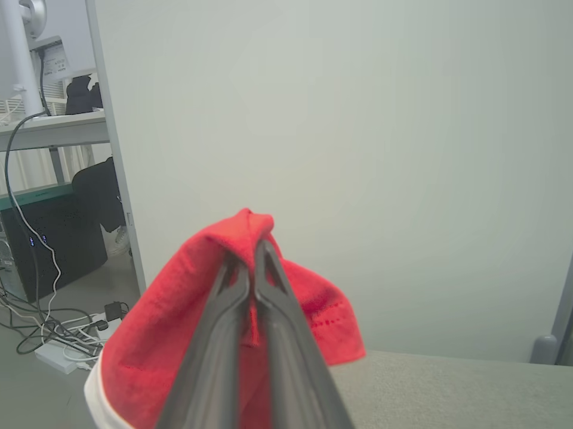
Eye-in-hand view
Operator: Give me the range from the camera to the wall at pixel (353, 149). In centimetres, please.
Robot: 61.3 centimetres
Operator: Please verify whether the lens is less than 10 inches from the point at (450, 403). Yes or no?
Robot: no
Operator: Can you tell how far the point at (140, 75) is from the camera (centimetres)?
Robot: 64.1 centimetres
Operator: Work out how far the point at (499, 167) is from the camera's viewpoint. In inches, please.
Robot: 22.7 inches
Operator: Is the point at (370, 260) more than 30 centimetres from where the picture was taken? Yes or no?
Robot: yes
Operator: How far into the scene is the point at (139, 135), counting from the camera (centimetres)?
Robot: 67.8 centimetres
